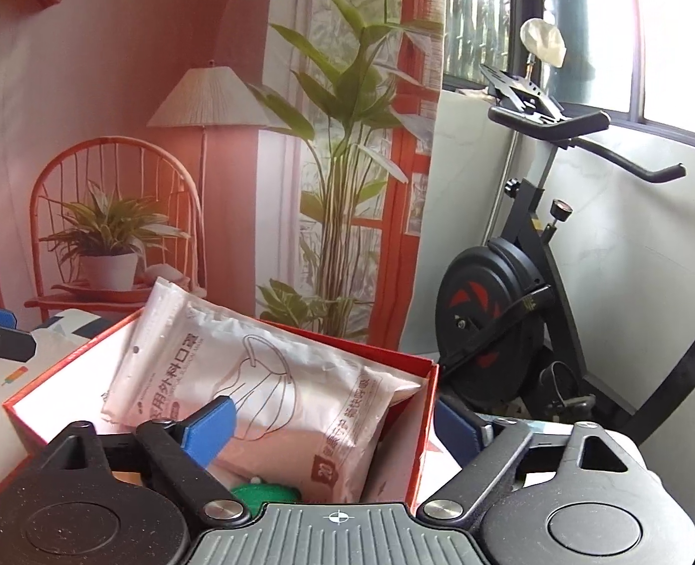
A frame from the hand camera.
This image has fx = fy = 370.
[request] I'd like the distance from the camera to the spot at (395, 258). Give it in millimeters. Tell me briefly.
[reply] From the lens, the spot at (395, 258) is about 883 millimeters away.
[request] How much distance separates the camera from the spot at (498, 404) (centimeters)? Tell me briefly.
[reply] Seen from the camera, the spot at (498, 404) lies at a depth of 98 centimeters.
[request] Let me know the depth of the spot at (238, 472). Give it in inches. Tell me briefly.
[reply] From where the picture was taken, the spot at (238, 472) is about 11 inches away.
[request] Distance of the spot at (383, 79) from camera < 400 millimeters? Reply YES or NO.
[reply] NO
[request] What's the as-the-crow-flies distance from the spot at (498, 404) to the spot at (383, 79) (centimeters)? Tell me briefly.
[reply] The distance of the spot at (498, 404) from the spot at (383, 79) is about 90 centimeters.
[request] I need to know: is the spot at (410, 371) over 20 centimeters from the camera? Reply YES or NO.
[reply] YES
